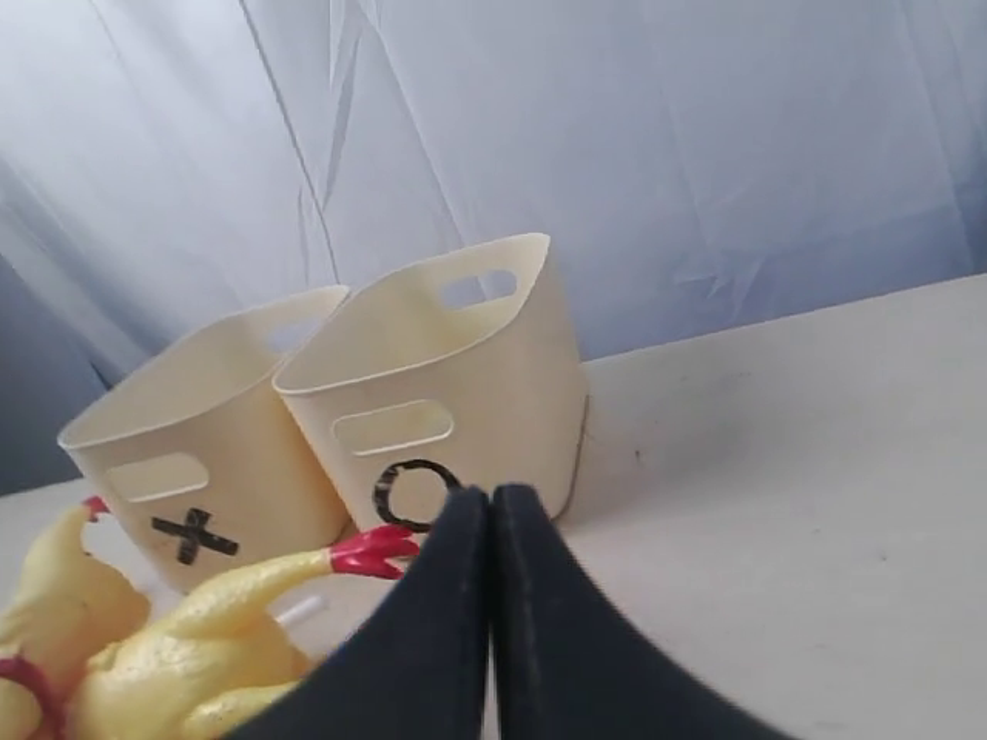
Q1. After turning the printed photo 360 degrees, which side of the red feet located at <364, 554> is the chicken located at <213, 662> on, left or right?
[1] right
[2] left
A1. [2]

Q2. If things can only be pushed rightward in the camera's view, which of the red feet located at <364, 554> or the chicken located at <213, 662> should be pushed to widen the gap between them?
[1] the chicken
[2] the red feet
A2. [2]

